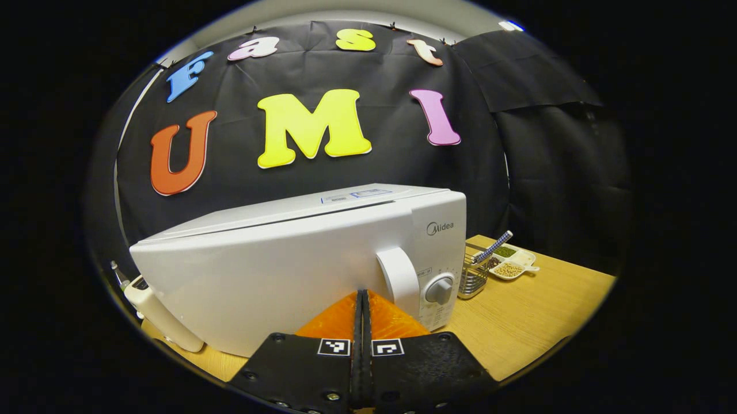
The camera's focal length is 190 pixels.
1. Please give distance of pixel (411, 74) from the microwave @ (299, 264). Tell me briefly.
roughly 829mm
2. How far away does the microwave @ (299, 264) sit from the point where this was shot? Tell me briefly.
Somewhere near 119mm.
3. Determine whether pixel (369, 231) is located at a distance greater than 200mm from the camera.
no
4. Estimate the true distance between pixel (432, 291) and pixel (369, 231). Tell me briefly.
Estimated: 109mm.
